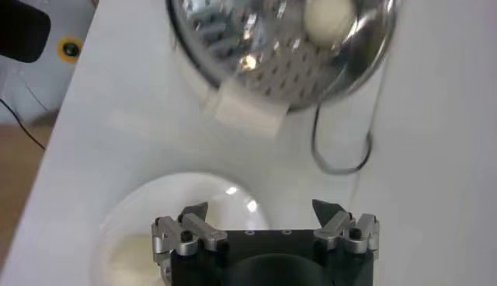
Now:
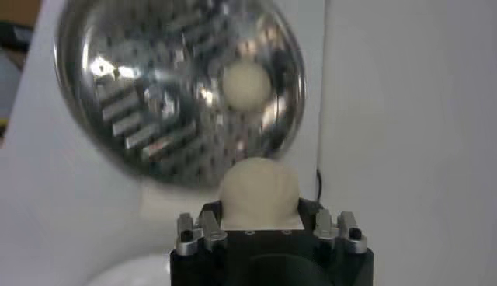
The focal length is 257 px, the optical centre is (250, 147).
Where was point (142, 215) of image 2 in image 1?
[197, 136]
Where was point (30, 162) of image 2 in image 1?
[106, 63]
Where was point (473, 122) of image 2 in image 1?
out of view
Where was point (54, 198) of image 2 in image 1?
[123, 102]
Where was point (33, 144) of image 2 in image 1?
[110, 47]
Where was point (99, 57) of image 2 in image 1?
out of view
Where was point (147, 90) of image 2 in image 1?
out of view
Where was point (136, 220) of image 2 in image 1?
[191, 139]
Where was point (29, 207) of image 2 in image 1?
[101, 105]
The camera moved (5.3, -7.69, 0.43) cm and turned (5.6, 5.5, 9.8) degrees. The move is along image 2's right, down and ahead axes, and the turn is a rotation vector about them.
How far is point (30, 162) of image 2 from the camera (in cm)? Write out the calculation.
In image 1: (106, 63)
Lens distortion: small
Corrected for the turn = (106, 63) rotated by (-5.6, -5.5, -9.8) degrees = (65, 114)
Disparity in y = 114 - 162 = -48 px
Pixels from centre = 114 - 147 = -33 px
Depth = (focal length × move down - pixels from centre × move ahead) / disparity = (257 × (-7.69) - (-33) × 0.43) / (-48) = (-1976.33 - (-14.19)) / (-48) = -1962.14 / (-48) = 40.9 cm
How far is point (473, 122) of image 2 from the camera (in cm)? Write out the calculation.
In image 1: out of view, so can't triangulate
Estimated depth ≈ 90.3 cm
